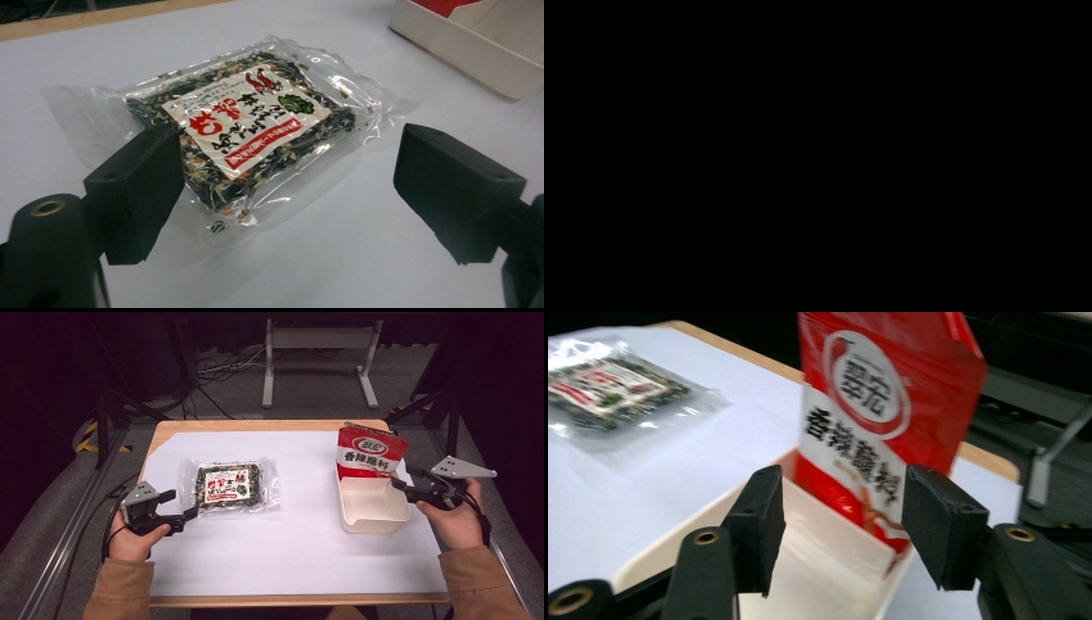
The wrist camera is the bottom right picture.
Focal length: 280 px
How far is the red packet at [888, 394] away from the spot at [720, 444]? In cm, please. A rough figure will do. approximately 25 cm
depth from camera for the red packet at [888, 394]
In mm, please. approximately 166 mm
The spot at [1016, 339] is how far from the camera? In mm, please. approximately 1476 mm
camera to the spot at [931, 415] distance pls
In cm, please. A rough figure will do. approximately 15 cm
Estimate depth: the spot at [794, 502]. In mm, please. approximately 244 mm
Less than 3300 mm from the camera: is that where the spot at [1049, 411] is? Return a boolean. true
